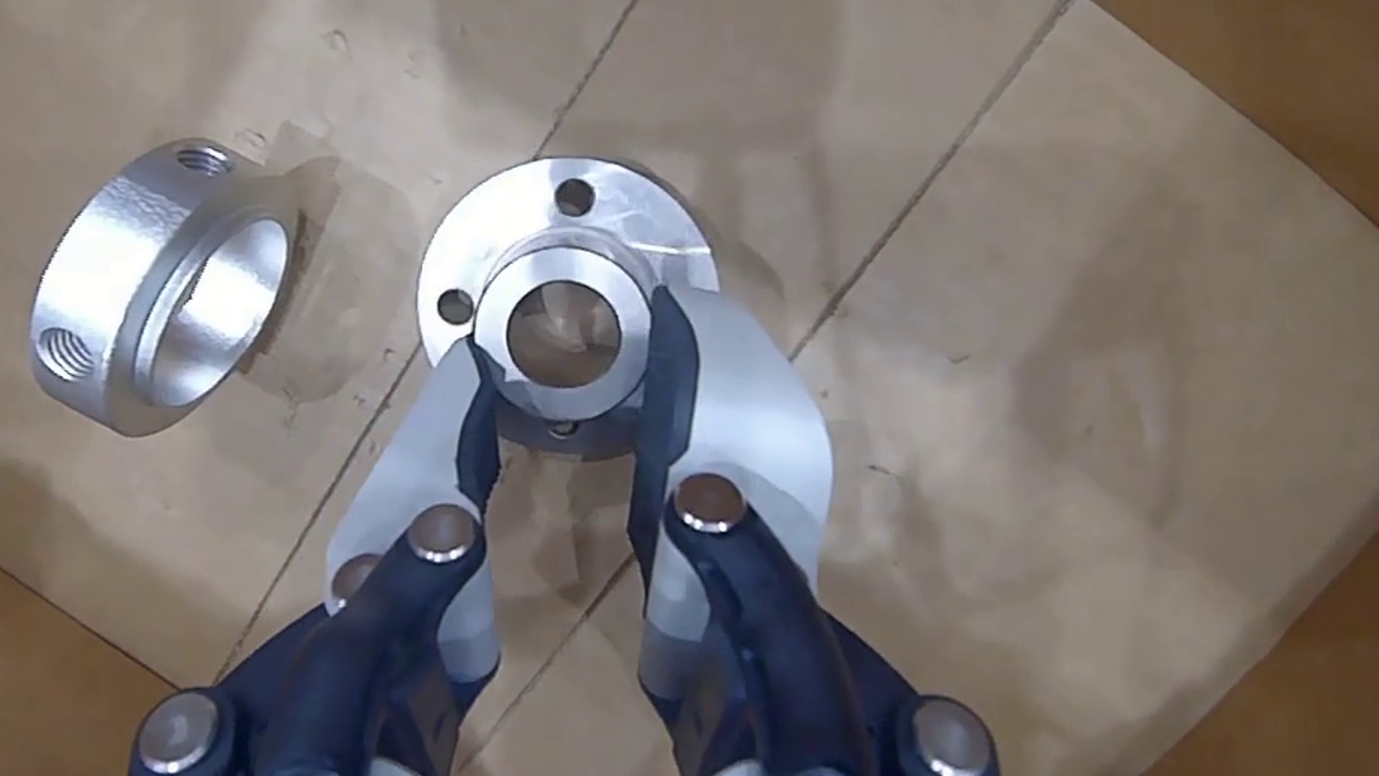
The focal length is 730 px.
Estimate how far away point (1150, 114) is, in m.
0.125
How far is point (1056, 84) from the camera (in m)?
0.126
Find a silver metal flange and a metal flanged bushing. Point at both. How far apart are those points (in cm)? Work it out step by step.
Silver metal flange: pixel (544, 262), depth ≈ 12.5 cm
Metal flanged bushing: pixel (157, 291), depth ≈ 10.3 cm
Offset across the image ≈ 5.4 cm
Depth offset = 12.5 - 10.3 = 2.2 cm
Straight-line distance = √(offset across the image² + depth offset²) = √(5.4² + 2.2²) = 5.8 cm
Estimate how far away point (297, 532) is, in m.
0.158
